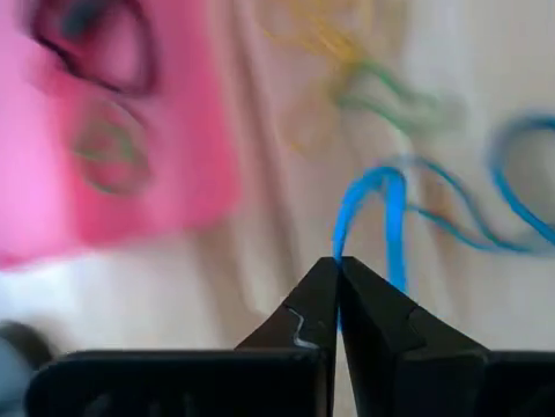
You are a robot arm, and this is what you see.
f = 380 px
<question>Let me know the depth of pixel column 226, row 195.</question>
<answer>It's about 27.9 cm away.</answer>
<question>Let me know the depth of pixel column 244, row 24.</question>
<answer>It's about 26.9 cm away.</answer>
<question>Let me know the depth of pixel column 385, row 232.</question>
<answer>It's about 23.3 cm away.</answer>
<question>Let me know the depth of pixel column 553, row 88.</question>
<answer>It's about 19.3 cm away.</answer>
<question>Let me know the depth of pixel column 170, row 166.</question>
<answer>It's about 29.9 cm away.</answer>
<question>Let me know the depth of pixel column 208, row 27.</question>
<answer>It's about 28.1 cm away.</answer>
